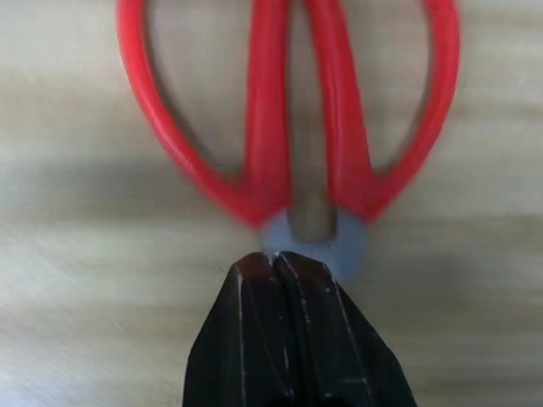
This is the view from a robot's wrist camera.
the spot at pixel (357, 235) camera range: 12.8 cm.
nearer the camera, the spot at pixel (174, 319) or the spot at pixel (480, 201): The spot at pixel (174, 319).
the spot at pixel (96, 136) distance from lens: 11.7 cm.
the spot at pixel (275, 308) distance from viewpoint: 7.6 cm.
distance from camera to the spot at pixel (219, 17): 12.7 cm.
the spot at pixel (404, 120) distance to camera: 13.7 cm.
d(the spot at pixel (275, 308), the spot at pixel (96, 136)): 6.9 cm.
